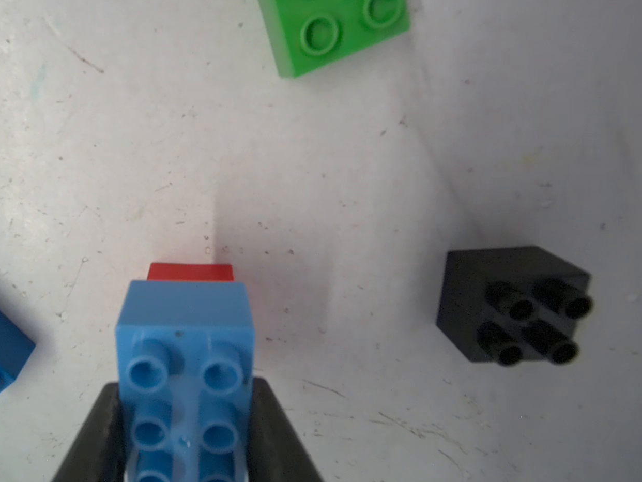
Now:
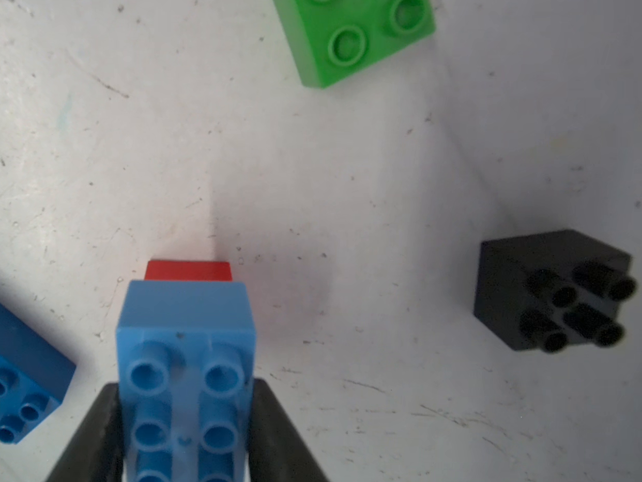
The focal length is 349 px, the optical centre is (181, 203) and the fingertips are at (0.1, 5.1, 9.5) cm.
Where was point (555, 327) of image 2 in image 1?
[511, 340]
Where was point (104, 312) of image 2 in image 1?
[67, 291]
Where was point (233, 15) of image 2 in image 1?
out of view
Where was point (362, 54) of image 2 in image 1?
[334, 44]
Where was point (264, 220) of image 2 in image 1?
[233, 211]
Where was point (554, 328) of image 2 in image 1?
[510, 341]
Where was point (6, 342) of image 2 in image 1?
out of view
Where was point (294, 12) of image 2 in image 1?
out of view
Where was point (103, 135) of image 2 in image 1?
[75, 109]
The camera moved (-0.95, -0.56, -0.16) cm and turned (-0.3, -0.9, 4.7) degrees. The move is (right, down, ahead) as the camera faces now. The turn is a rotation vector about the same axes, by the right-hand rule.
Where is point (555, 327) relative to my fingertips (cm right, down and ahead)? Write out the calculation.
Match in image 1: (511, 340)
Lens distortion: small
Without the rotation = (511, 340) rotated by (0.3, 0.9, -4.7) degrees = (531, 312)
Disparity in x = 531 - 555 = -24 px
Pixels from centre = 531 - 181 = 350 px
Depth = (focal length · move right - pixels from centre · move ahead) / disparity = (349 · (-0.95) - 350 · (-0.16)) / (-24) = (-331.55 - (-56)) / (-24) = -275.55 / (-24) = 11.5 cm
Right of the camera ≈ 12.4 cm
Down from the camera ≈ 3.8 cm
From the fingertips = (right, down, depth) - fingertips = (12.4, 3.8, 11.5) - (0.1, 5.1, 9.5) = (12.3, -1.3, 2.0) cm
Would the fingertips close on that exact spot? no
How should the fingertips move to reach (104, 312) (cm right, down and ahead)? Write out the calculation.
Match in image 1: (67, 291)
Lens distortion: small
Without the rotation = (67, 291) rotated by (0.3, 0.9, -4.7) degrees = (81, 297)
Disparity in x = 81 - 104 = -23 px
Pixels from centre = 81 - 181 = -100 px
Depth = (focal length · move right - pixels from centre · move ahead) / disparity = (349 · (-0.95) - (-100) · (-0.16)) / (-23) = (-331.55 - 16) / (-23) = -347.55 / (-23) = 15.1 cm
Right of the camera ≈ -3.3 cm
Down from the camera ≈ 4.4 cm
From the fingertips = (right, down, depth) - fingertips = (-3.3, 4.4, 15.1) - (0.1, 5.1, 9.5) = (-3.4, -0.7, 5.6) cm
Would the fingertips close on that exact spot? no
